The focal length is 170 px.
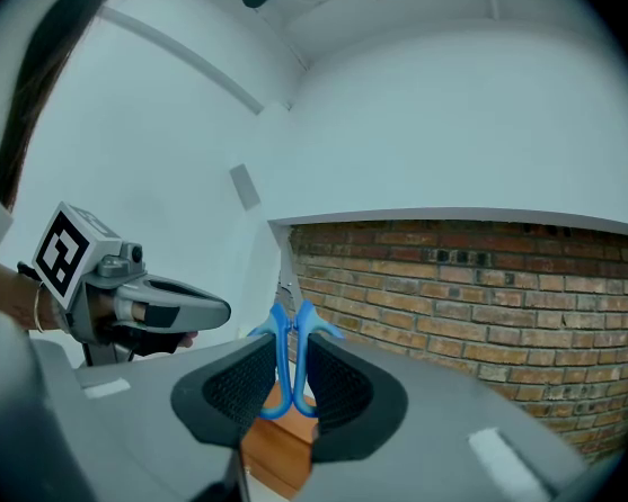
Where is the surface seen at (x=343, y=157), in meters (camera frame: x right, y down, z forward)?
(0.129, -0.397, 0.667)

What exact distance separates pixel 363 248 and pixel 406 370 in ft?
2.159

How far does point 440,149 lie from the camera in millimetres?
456

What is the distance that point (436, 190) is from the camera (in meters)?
0.446

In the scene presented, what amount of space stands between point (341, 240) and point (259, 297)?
494 mm

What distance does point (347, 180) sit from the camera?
2.065 feet

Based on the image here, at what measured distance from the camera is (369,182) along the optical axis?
577 millimetres

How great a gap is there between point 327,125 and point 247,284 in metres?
0.911

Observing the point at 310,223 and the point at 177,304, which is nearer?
the point at 177,304

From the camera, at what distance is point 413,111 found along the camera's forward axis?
0.531 metres

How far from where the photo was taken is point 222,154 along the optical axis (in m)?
0.759

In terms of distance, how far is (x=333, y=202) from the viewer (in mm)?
643

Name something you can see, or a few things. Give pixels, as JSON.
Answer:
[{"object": "handles", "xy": [286, 361]}, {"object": "box", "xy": [280, 445]}]

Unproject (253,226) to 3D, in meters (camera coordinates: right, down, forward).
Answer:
(-0.308, -0.124, 0.821)

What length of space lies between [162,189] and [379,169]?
2.928ft

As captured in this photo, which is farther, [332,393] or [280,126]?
[280,126]

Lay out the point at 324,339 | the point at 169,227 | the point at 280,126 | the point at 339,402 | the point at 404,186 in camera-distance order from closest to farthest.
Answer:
1. the point at 339,402
2. the point at 324,339
3. the point at 404,186
4. the point at 169,227
5. the point at 280,126

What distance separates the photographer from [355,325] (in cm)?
62.4
